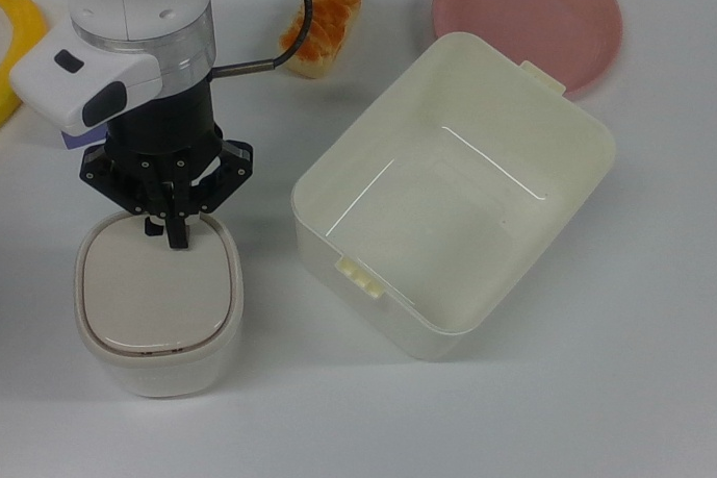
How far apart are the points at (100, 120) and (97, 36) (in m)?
0.05
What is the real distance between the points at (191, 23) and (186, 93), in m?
0.06
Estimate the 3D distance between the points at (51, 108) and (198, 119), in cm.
10.9
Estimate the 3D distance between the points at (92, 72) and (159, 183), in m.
0.15
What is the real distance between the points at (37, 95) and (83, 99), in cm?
3.1
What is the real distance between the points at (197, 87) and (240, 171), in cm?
8.6
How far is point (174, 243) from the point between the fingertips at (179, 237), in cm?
1.3
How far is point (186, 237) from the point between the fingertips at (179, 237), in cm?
1.5
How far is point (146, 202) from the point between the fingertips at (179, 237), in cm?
5.4
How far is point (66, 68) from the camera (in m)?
0.56
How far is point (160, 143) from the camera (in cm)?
61.8
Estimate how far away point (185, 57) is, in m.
0.57
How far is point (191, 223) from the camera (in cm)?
72.1
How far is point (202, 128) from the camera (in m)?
0.63
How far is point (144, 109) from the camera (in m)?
0.60
